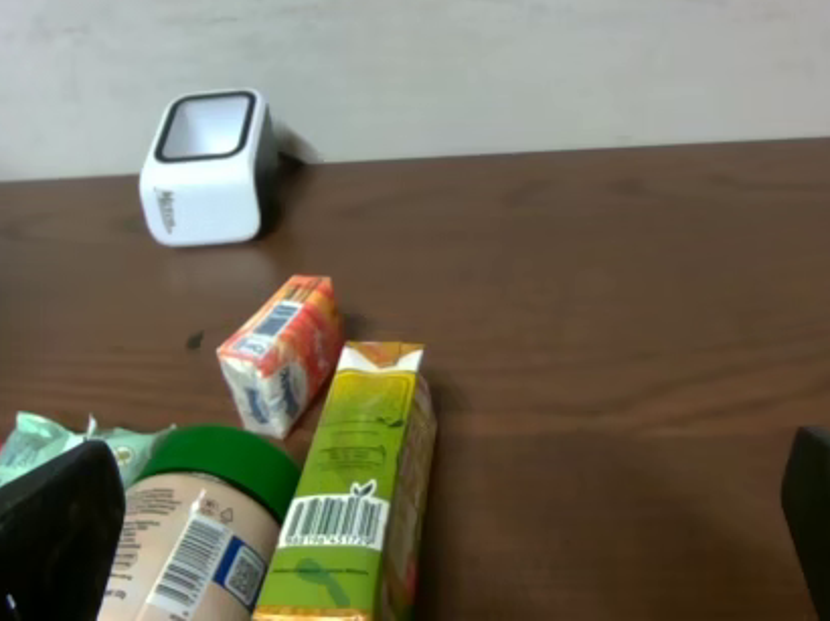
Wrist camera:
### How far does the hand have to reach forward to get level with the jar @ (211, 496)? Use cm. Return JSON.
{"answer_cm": 9.6}

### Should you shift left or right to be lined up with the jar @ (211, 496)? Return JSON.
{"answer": "left"}

